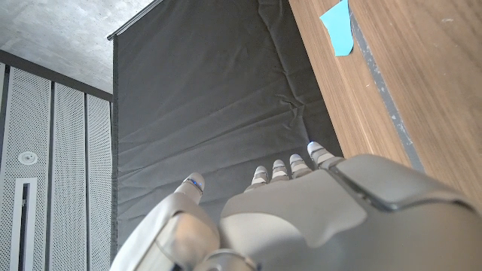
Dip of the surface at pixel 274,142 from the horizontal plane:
90°
